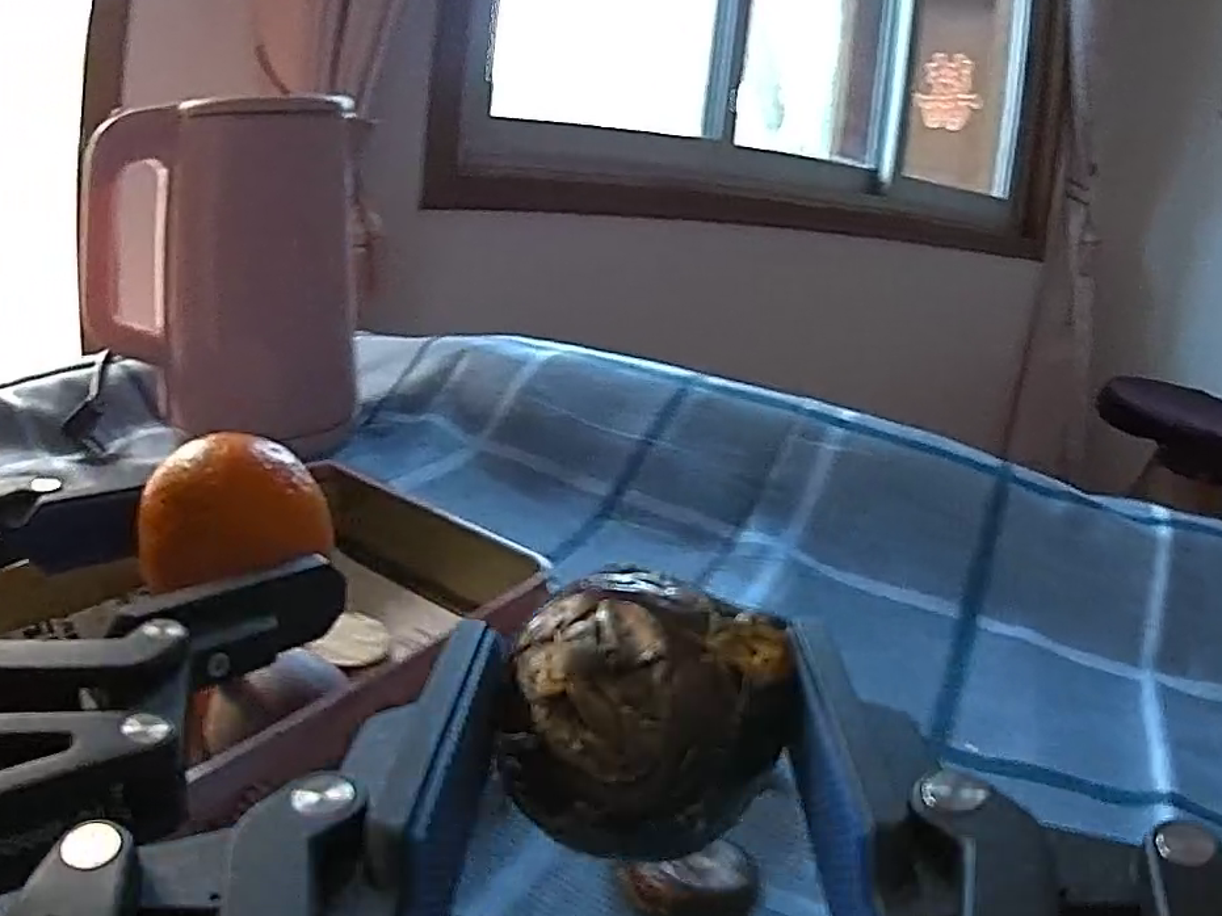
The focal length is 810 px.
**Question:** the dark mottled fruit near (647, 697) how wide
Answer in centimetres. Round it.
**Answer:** 4 cm

